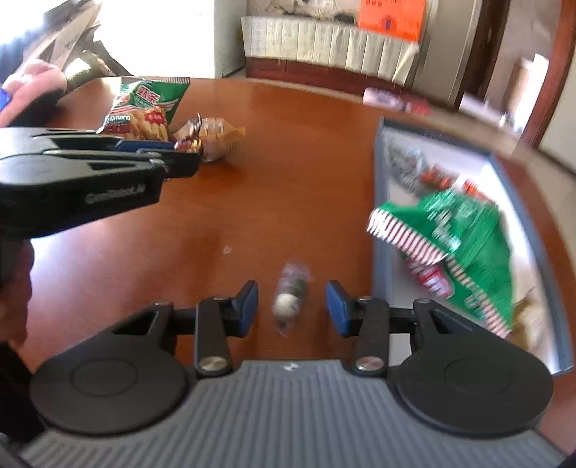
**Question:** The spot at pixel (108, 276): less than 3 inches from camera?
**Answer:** Nope

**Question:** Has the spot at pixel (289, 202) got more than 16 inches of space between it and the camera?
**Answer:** Nope

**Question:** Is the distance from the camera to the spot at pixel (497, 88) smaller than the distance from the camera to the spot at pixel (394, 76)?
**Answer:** Nope

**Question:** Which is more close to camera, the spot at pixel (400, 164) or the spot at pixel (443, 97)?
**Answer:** The spot at pixel (400, 164)

